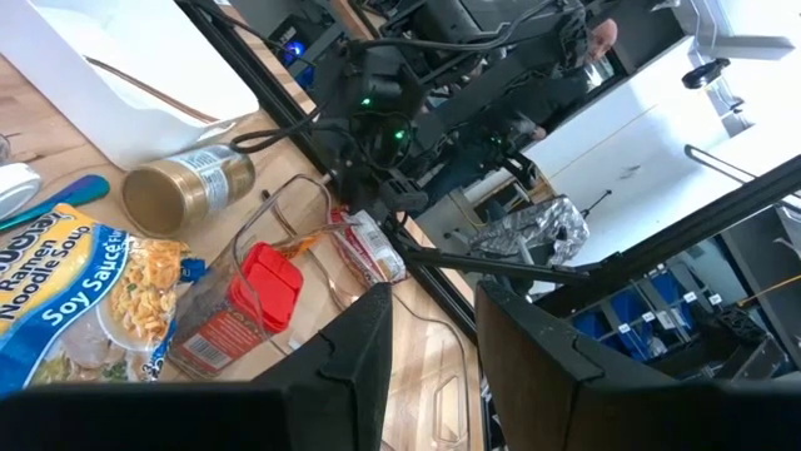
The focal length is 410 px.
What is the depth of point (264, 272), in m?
0.29
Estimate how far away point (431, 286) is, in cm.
71.2
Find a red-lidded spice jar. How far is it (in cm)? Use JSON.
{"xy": [223, 330], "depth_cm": 26.1}
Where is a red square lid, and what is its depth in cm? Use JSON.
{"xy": [273, 276], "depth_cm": 29.1}
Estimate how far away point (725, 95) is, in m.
3.76
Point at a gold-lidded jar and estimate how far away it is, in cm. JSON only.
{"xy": [179, 188], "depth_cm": 30.8}
